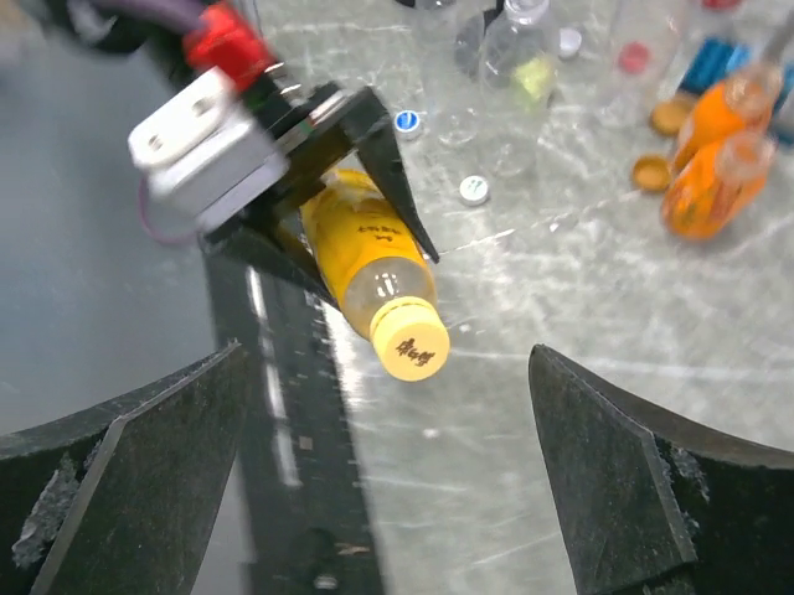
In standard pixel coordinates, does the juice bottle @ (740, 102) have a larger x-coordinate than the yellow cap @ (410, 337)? yes
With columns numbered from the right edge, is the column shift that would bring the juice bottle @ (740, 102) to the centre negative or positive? positive
